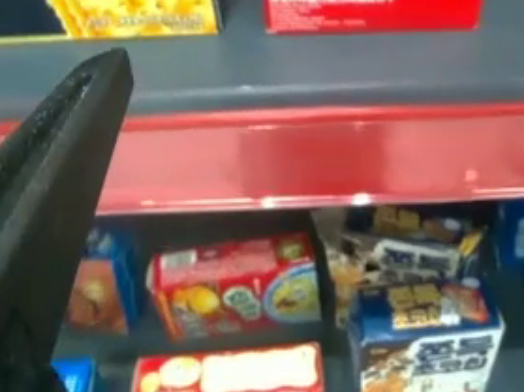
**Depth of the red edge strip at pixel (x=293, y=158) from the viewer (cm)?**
26.1

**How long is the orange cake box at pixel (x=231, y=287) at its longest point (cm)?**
15.4

